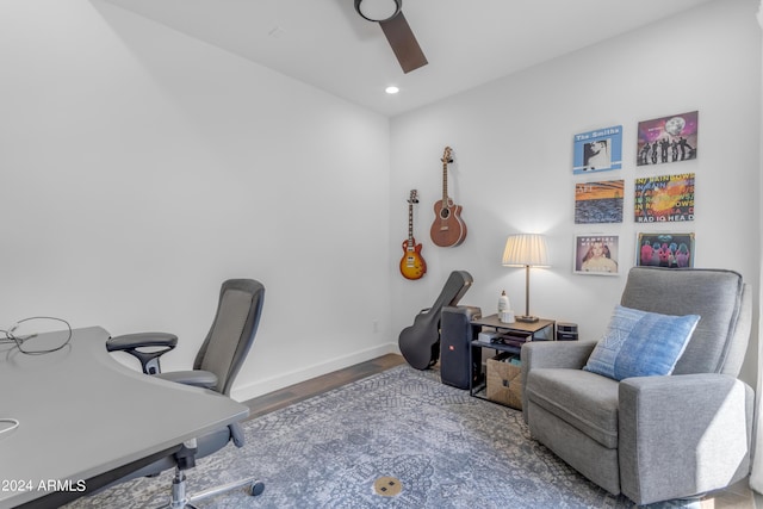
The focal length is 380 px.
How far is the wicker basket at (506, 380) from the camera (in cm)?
257.0
